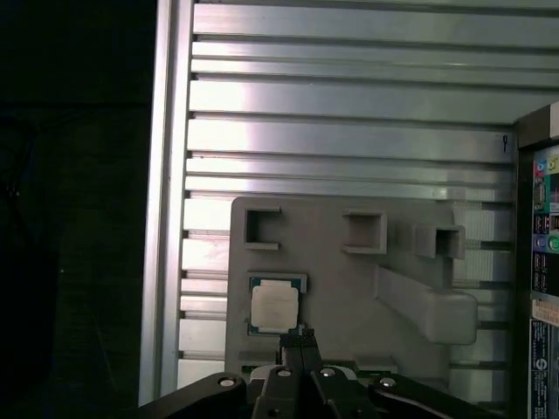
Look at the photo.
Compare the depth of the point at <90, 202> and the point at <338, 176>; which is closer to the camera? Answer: the point at <338, 176>
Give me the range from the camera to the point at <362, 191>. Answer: roughly 13.6 inches
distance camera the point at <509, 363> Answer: roughly 13.4 inches
